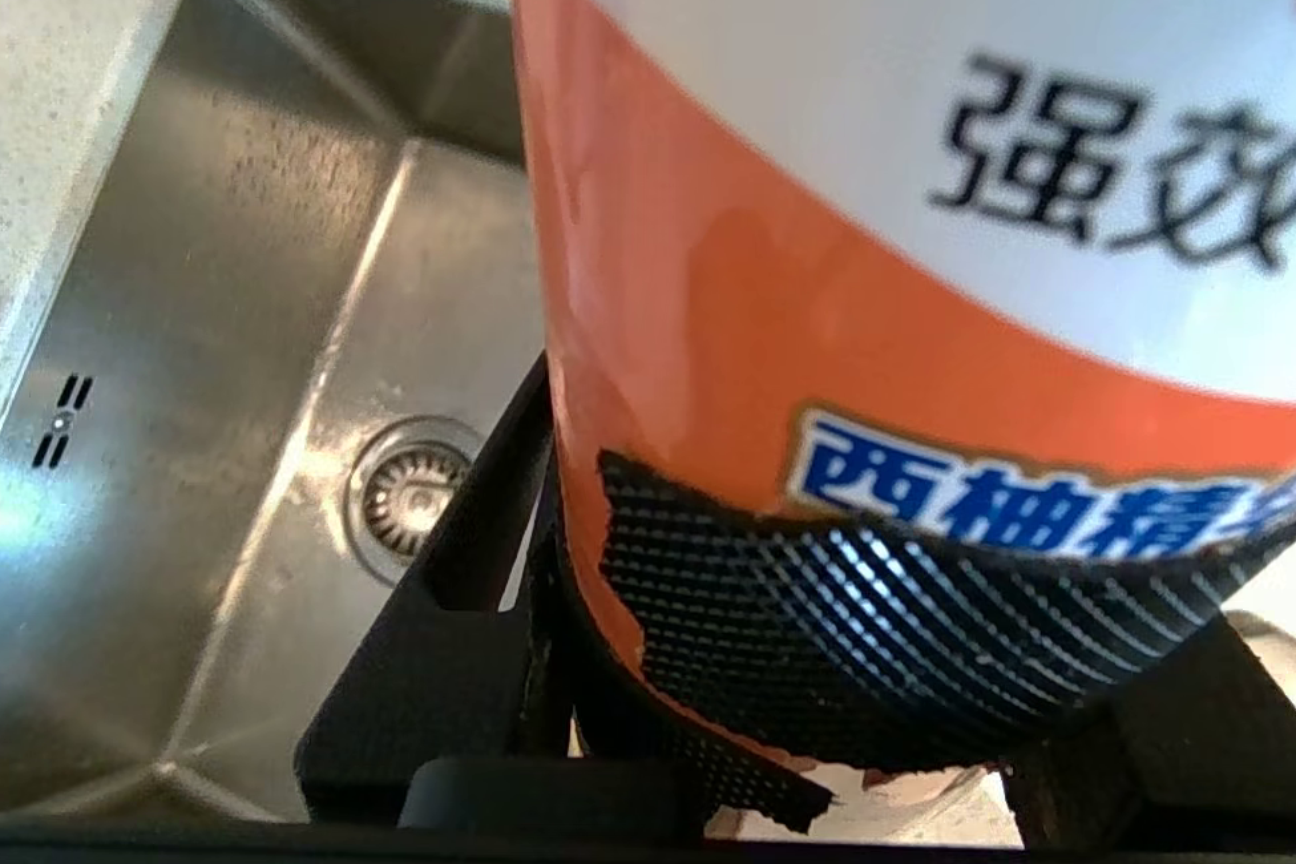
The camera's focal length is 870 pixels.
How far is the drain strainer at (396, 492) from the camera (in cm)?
58.5
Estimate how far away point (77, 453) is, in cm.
45.1
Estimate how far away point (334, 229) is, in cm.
58.1
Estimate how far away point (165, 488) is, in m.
0.513
